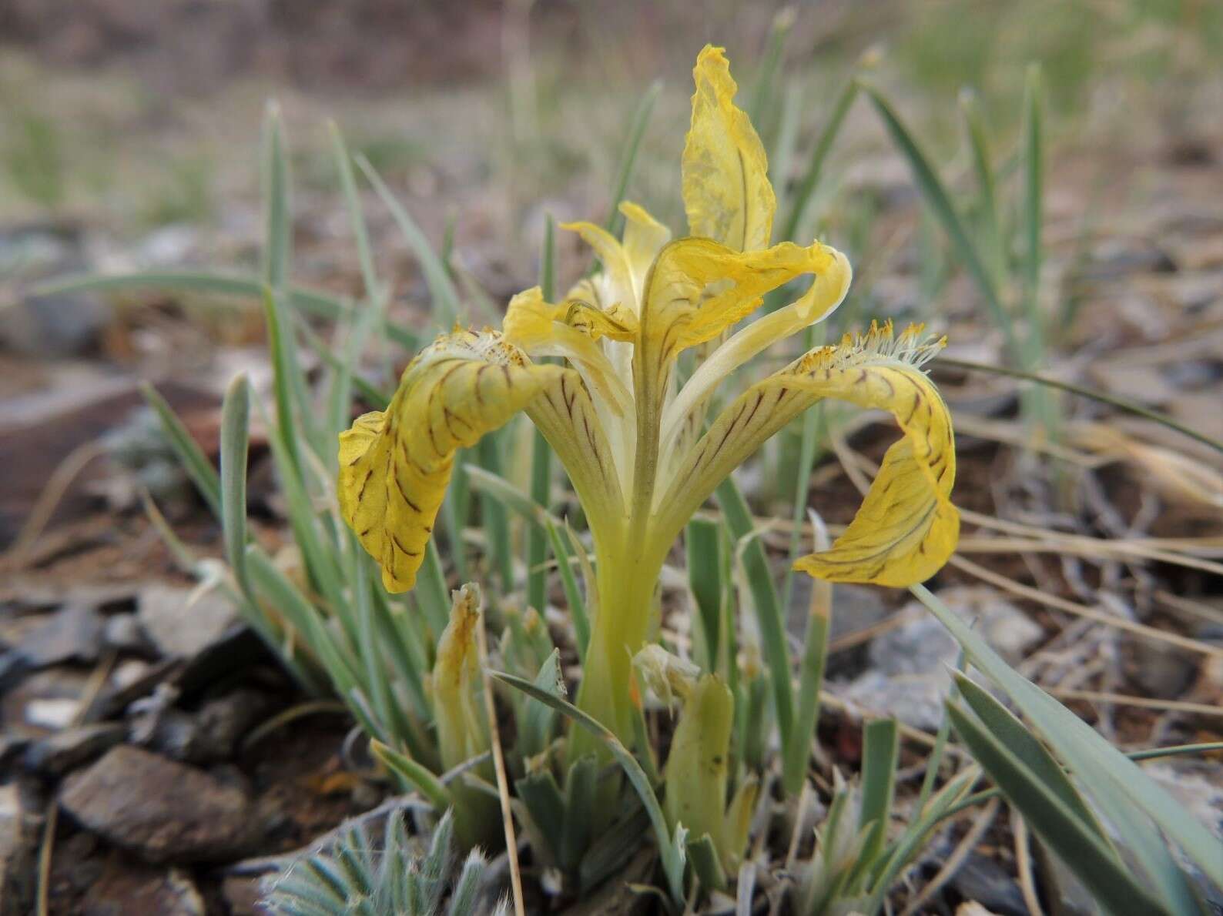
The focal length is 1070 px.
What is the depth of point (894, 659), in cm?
12.0
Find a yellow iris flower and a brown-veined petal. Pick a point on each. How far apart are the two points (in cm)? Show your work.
Yellow iris flower: at (647, 404), depth ≈ 7.9 cm
Brown-veined petal: at (905, 473), depth ≈ 7.4 cm
Difference across the image ≈ 1.8 cm
Depth difference = 7.9 − 7.4 = 0.5 cm
Total distance = √(difference across the image² + depth difference²) = √(1.8² + 0.5²) = 1.9 cm
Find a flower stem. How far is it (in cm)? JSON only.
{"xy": [615, 642], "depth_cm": 8.3}
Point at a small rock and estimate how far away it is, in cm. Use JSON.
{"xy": [933, 654], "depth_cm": 11.9}
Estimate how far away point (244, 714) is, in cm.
11.5
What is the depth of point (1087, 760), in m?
0.065
